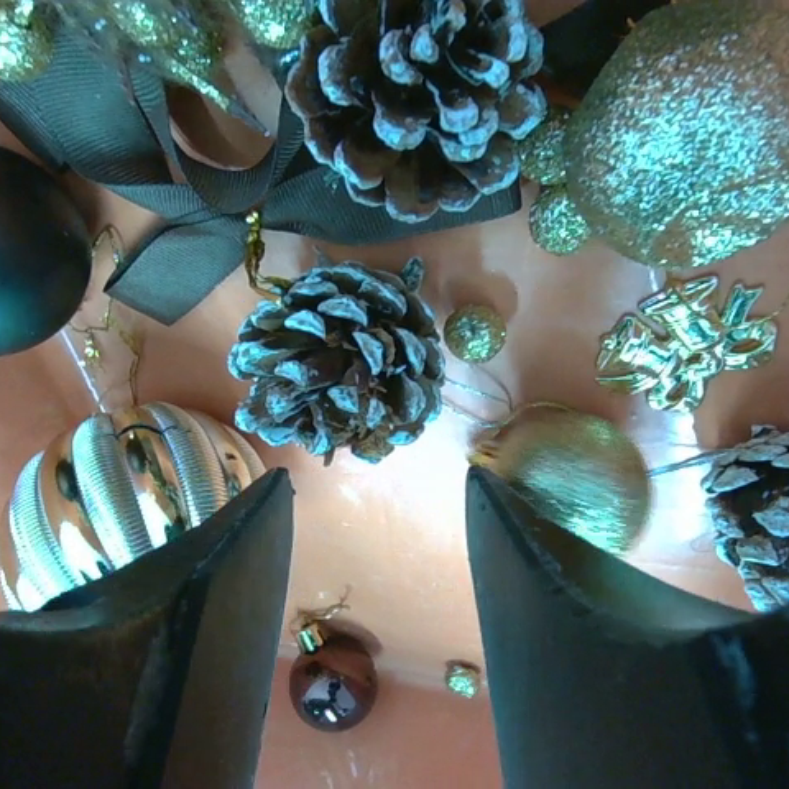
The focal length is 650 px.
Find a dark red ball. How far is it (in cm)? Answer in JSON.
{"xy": [334, 678], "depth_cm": 25.7}
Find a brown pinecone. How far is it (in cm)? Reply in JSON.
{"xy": [341, 360], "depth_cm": 12.5}
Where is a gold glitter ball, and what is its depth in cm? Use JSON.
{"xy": [477, 332], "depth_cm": 14.1}
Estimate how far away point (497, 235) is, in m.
0.137
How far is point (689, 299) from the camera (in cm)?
13.4
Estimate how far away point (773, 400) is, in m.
0.145
